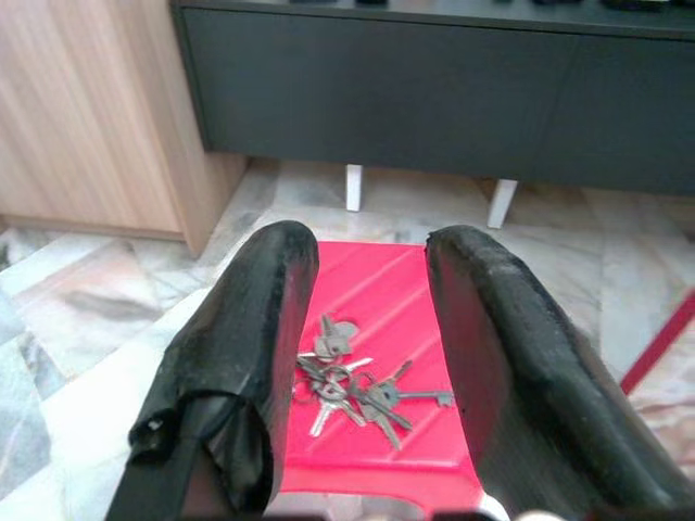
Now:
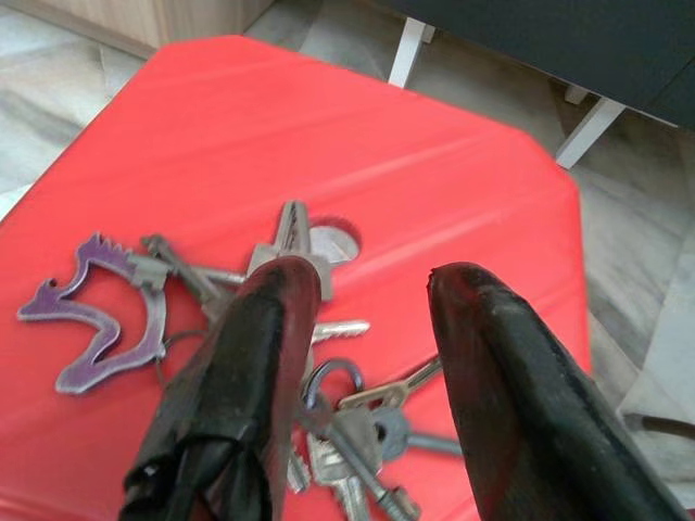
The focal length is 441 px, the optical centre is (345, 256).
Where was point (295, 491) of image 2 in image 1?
[361, 422]
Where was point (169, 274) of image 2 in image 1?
hidden
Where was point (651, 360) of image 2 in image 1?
[604, 354]
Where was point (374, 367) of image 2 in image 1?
[379, 373]
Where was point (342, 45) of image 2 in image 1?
[305, 186]
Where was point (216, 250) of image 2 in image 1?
[299, 344]
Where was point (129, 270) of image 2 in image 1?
hidden
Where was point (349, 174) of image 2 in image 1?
[344, 294]
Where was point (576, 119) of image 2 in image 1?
[494, 190]
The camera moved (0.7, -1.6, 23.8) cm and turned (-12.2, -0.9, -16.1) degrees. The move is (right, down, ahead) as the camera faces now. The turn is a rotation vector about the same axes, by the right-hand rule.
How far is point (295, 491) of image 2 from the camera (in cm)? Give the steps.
Same point in image 1: (361, 422)
Lens distortion: small
Corrected for the turn = (361, 422) rotated by (12.2, 0.9, 16.1) degrees = (335, 321)
Parallax in y = 321 - 491 = -170 px
Pixels from centre = 321 - 256 = 65 px
Depth = (focal length * move down - pixels from centre * move ahead) / parallax = (441 * (-1.6) - 65 * 23.8) / (-170) = (-705.6 - 1547) / (-170) = -2252.6 / (-170) = 13.3 cm
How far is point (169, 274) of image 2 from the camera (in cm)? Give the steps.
Same point in image 1: hidden, so can't triangulate
Depth: about 17.1 cm
